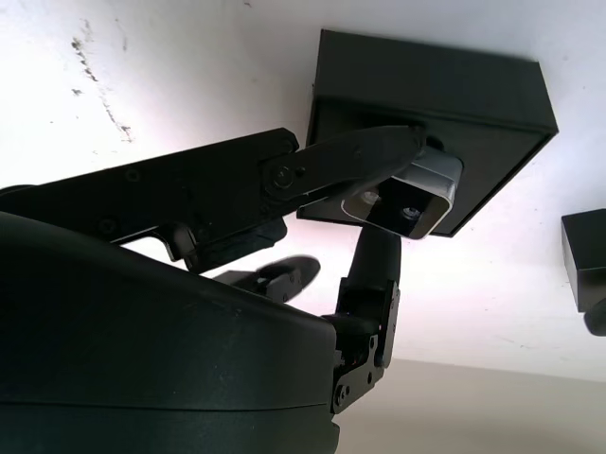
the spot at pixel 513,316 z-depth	16.7 inches
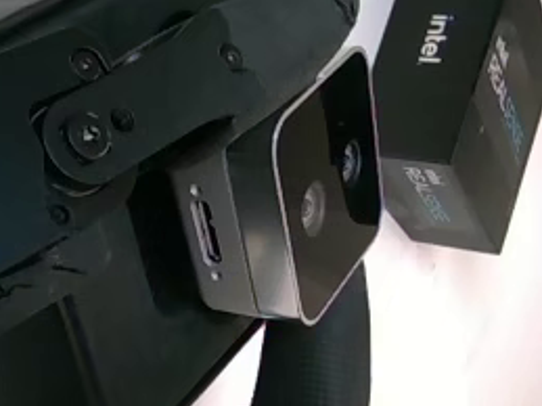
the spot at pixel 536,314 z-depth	24.3 inches
